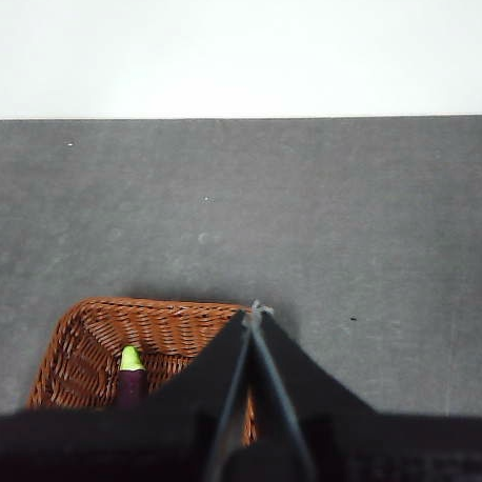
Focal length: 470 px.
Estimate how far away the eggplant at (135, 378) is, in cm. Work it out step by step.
Actual size: about 2.5 cm
Edge pixels: (117, 376), (147, 380)
Size in pixels = sqrt((147 - 117)^2 + (380 - 376)^2) = 30 px
Distance from the camera = focal length * actual size / size in pixels = 470 * 2.5 / 30 = 39.2 cm
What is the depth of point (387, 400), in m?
0.421
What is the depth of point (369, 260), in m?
0.498
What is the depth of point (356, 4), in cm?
49.5
